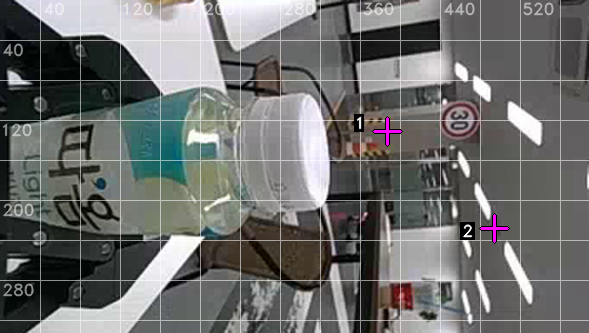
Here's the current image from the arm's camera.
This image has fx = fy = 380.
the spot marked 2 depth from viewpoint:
612 cm
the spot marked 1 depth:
660 cm
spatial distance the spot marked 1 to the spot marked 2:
247 cm
